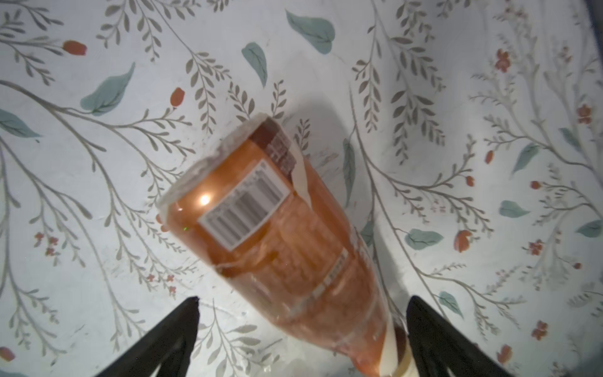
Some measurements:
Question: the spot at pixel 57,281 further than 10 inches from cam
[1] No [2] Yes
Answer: 1

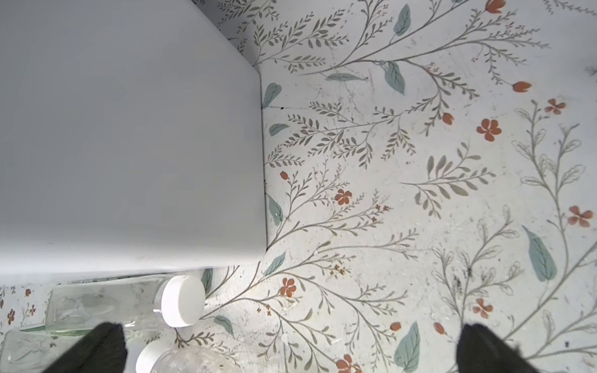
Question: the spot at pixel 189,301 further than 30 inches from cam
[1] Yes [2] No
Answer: 2

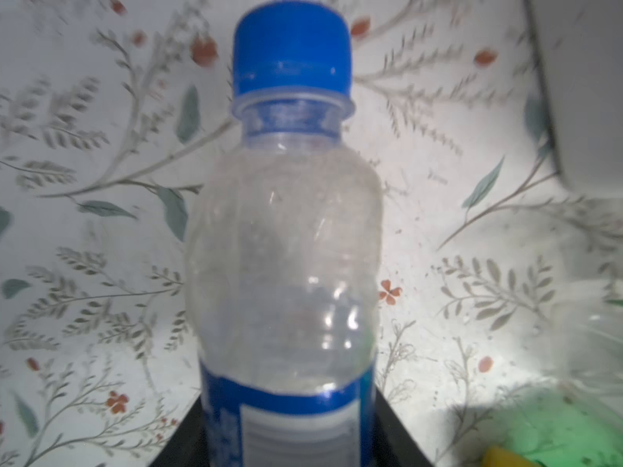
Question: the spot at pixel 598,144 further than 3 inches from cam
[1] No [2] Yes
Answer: 2

